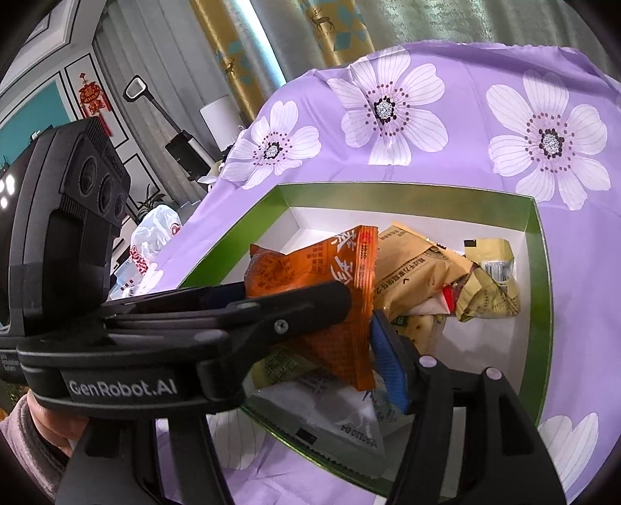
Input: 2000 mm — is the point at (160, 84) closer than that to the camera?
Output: Yes.
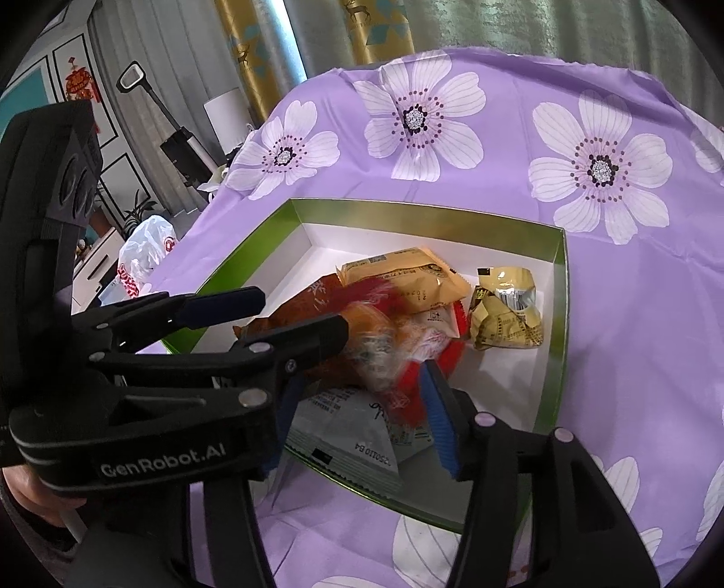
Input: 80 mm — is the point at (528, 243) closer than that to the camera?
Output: No.
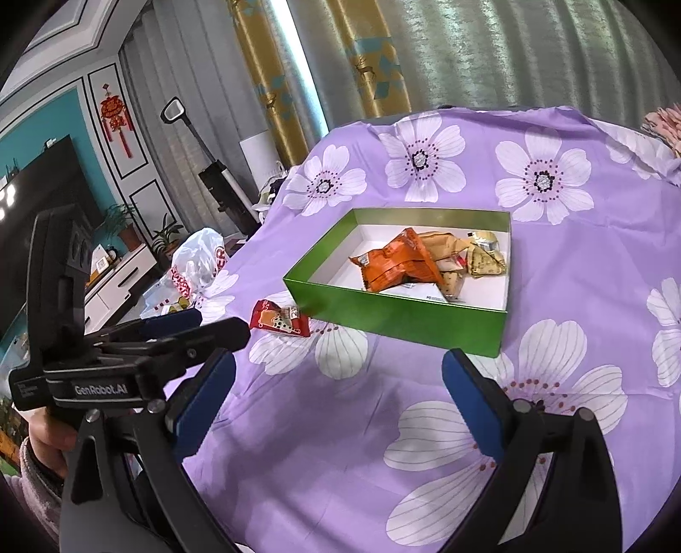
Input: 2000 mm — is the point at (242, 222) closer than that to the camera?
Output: Yes.
